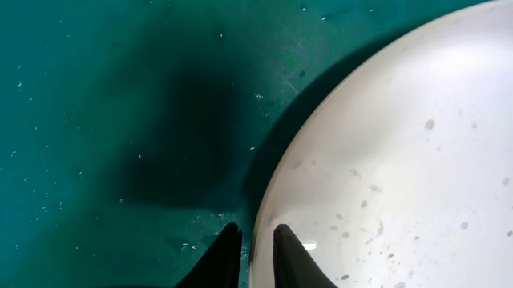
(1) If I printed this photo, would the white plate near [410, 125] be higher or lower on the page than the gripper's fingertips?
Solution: In the photo, the white plate near [410, 125] appears higher than the gripper's fingertips.
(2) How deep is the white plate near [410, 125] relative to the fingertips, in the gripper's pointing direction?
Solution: About 2.8cm, forward only.
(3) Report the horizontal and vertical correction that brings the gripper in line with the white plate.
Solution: Roughly 6.4cm to the right and 3.3cm up.
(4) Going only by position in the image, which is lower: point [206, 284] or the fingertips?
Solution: Point [206, 284] is lower in the image.
